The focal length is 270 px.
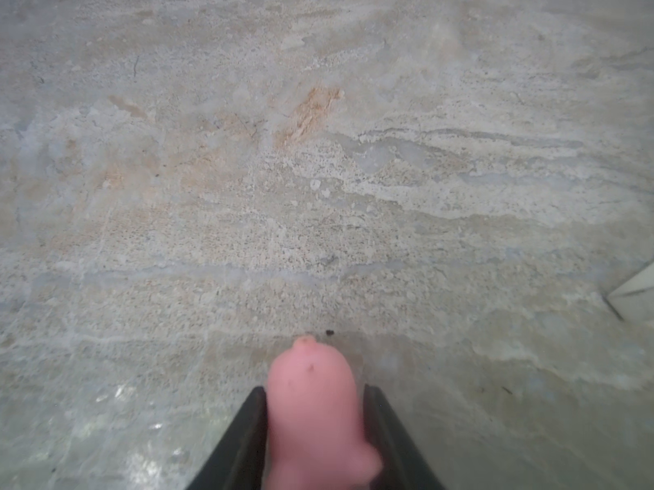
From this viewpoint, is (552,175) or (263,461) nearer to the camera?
(263,461)

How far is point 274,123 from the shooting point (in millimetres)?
159

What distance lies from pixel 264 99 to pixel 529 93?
0.560 feet

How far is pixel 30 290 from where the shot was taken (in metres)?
0.115

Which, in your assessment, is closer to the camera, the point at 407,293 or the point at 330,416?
the point at 330,416

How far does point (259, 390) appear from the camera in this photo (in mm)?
90

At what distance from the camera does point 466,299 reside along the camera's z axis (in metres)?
0.126

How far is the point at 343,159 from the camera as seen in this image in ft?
0.500

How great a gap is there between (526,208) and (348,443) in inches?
5.48

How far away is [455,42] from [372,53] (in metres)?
0.062

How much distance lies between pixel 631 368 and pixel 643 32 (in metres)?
0.244

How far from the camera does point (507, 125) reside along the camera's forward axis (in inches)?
6.67

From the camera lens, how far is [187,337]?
0.112 m

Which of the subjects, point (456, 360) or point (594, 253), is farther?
point (594, 253)

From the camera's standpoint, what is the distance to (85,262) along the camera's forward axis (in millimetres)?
121

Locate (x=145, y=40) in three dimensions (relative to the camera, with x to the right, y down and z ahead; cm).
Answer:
(-12.3, -12.9, 18.2)

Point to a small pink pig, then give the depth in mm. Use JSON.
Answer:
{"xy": [311, 406], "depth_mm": 79}

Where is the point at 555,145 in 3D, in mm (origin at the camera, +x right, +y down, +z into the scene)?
(134, -55, 166)
